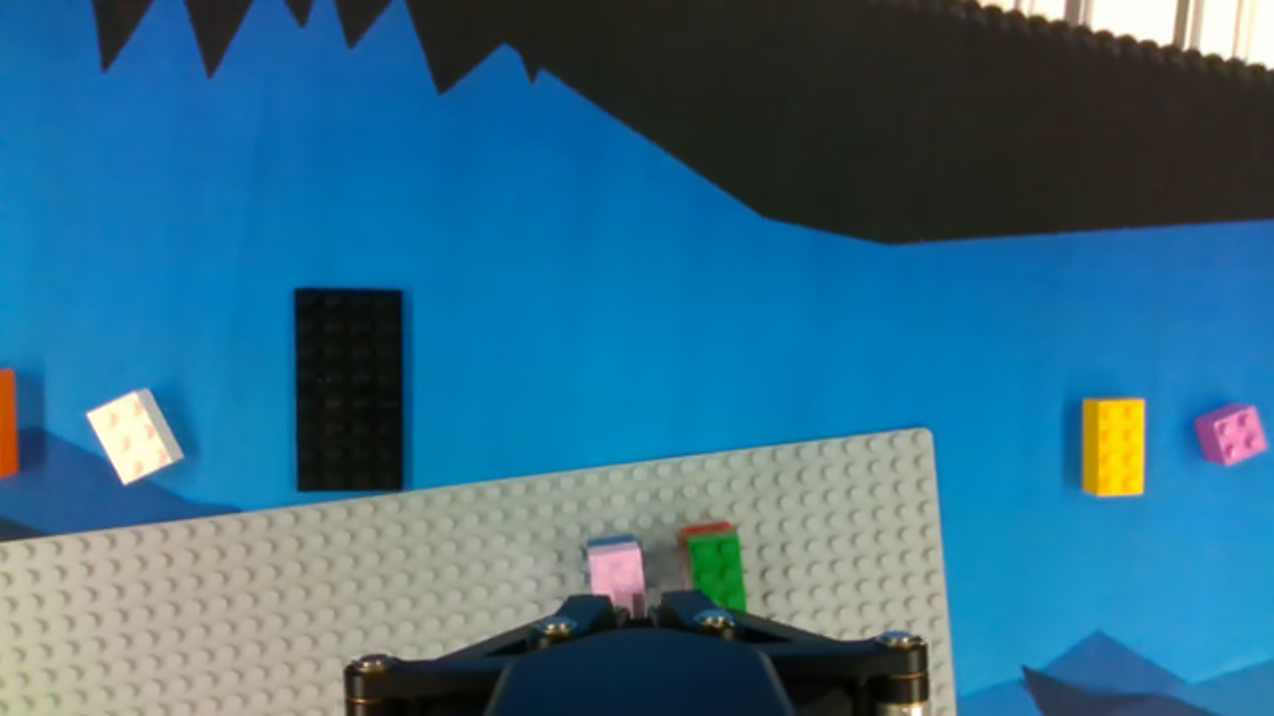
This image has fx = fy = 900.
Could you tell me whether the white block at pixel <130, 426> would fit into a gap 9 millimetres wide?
No.
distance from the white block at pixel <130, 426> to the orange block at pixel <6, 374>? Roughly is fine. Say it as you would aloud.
Forty-two millimetres.
